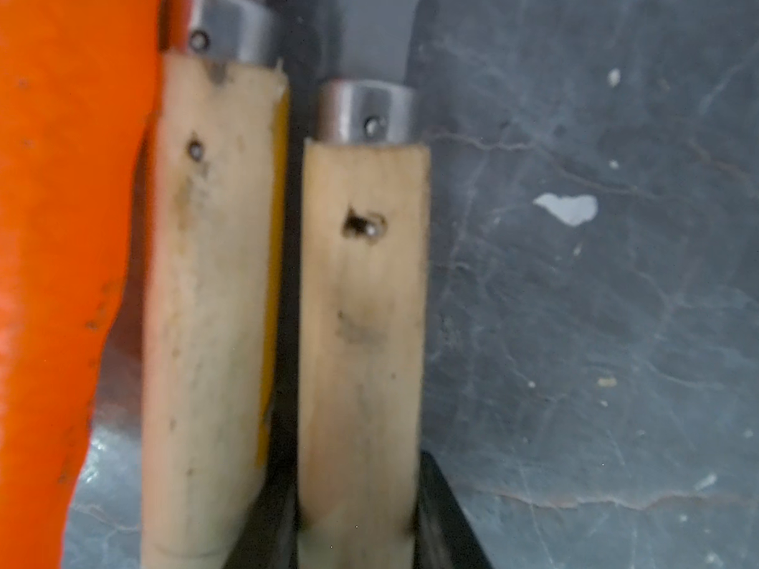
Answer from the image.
<question>Sideways, where's the orange handle located at (17, 253) compared to the fingertips? In inches, please.</question>
<answer>left 1.7 inches</answer>
<question>In the image seen by the wrist camera, must the arm shift upward or downward to aim at the orange handle located at (17, 253)?</question>
<answer>up</answer>
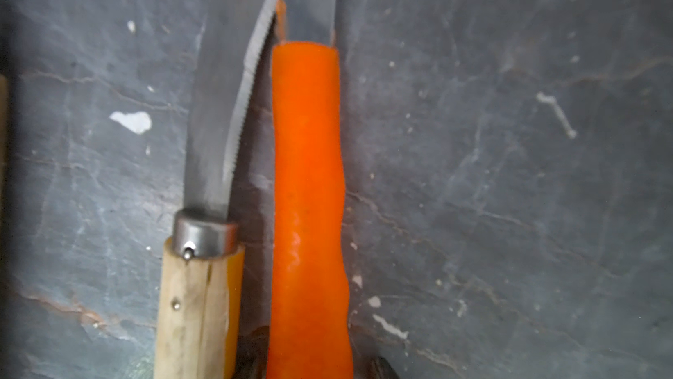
<question>Sideways, where's the wooden-handled sickle located at (193, 312) compared to the fingertips? In inches, please.</question>
<answer>left 1.3 inches</answer>
<question>In the image seen by the wrist camera, must the arm shift upward or downward to aim at the wooden-handled sickle located at (193, 312)?</question>
<answer>up</answer>
